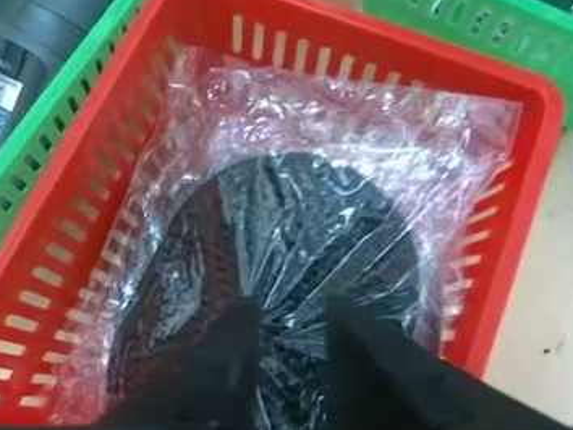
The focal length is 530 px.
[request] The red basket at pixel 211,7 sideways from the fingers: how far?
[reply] 0.022 metres left, approximately.
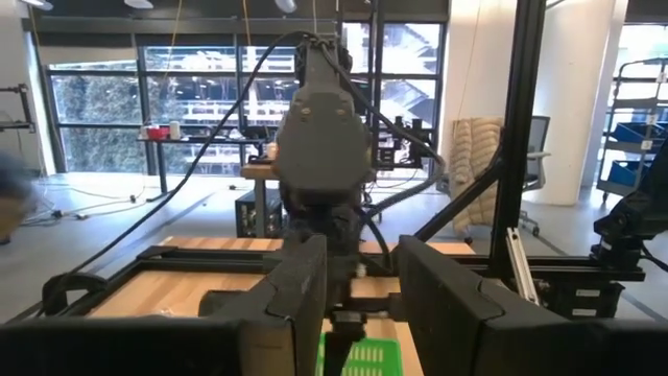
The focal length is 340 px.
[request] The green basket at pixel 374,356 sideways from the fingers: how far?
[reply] 0.034 metres right, approximately.
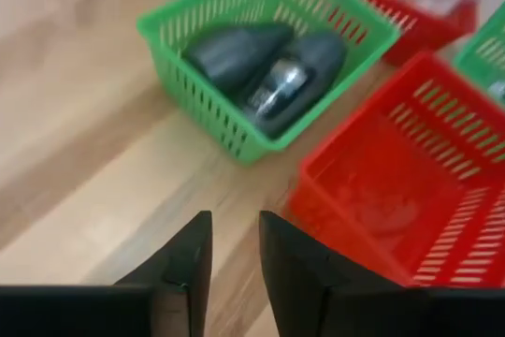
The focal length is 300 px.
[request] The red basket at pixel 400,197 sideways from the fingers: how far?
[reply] 0.131 metres right, approximately.
